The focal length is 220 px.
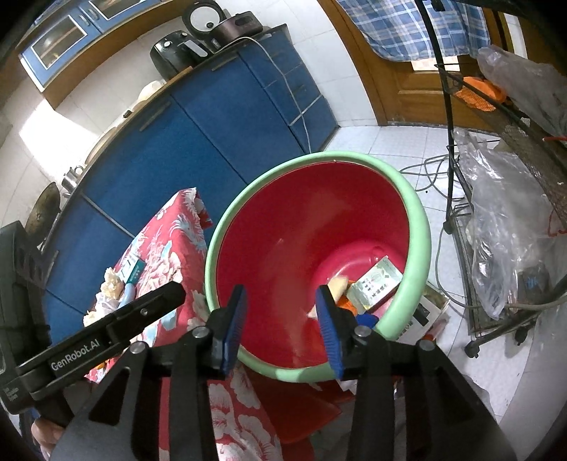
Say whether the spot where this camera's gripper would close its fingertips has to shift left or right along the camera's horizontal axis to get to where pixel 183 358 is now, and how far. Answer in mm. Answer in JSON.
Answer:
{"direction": "left", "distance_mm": 34}

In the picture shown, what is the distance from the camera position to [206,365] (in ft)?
0.203

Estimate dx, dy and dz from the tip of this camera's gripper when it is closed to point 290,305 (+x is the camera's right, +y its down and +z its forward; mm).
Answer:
(14, 88, 247)

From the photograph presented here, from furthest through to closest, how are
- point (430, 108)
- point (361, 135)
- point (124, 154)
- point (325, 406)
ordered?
point (361, 135) → point (430, 108) → point (124, 154) → point (325, 406)

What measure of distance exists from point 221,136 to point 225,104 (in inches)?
5.68

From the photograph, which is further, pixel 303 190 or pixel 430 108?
pixel 430 108

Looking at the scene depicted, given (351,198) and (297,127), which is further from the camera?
(297,127)

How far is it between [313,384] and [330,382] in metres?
0.030

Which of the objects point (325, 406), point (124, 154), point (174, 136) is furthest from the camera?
point (174, 136)

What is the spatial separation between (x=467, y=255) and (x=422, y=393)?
24.83 inches

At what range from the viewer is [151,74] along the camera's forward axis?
845mm

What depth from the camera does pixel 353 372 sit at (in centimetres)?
6.5

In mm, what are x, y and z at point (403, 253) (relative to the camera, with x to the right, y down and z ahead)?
(199, 29, 315)

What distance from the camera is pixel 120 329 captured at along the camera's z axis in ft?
0.274

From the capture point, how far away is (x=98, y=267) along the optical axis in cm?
56.5

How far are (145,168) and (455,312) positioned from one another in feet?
3.586

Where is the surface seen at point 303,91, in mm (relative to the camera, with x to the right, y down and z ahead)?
(125, -809, 1027)

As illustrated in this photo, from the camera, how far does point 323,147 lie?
1239 millimetres

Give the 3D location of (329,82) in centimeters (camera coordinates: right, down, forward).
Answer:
(27.9, -90.0, 103.1)

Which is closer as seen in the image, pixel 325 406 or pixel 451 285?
pixel 325 406

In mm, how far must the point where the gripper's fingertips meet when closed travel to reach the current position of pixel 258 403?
131

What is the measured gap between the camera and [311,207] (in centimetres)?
32.3

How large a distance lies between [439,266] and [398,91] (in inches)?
35.56

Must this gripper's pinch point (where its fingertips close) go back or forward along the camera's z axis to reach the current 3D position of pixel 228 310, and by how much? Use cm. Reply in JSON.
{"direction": "back", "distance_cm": 3.7}

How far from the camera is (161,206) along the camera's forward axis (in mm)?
702

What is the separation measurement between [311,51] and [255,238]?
47.12 inches

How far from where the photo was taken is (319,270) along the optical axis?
1.393 feet
